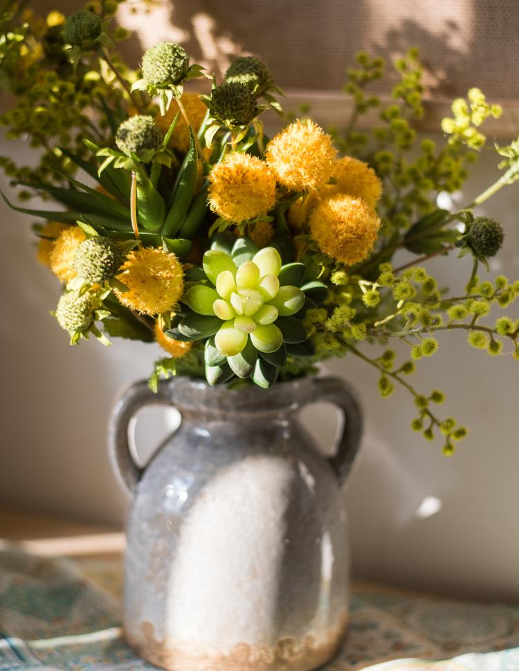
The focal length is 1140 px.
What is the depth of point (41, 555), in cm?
95.3
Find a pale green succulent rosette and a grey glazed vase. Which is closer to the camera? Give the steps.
Pale green succulent rosette: at (244, 313), depth ≈ 66.9 cm
Grey glazed vase: at (236, 528), depth ≈ 76.3 cm
Compare the depths: 66.9 < 76.3
Closer to the camera: pale green succulent rosette
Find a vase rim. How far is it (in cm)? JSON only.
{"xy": [239, 396], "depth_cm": 76.3}
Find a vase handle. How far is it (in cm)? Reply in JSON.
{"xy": [122, 425], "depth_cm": 81.4}
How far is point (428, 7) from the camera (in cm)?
83.9
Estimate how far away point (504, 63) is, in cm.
83.5
